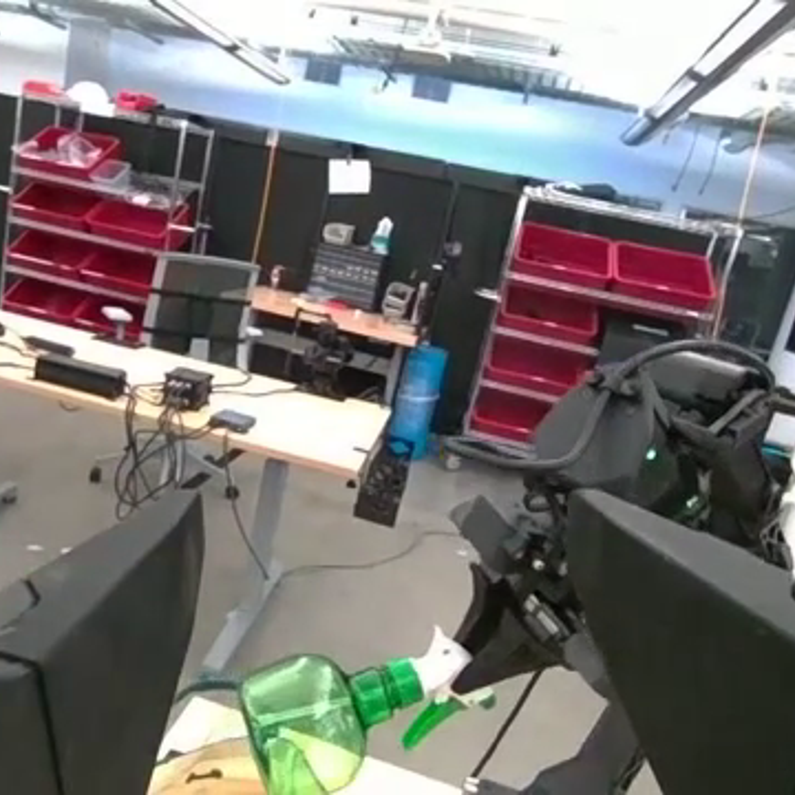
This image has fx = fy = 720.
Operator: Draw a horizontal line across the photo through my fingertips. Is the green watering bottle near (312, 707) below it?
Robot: yes
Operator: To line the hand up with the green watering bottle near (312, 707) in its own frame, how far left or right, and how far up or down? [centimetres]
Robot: left by 2.0 centimetres, down by 28.0 centimetres
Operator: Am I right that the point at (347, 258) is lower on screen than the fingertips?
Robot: no
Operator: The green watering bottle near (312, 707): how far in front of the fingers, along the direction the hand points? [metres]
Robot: 0.263 metres
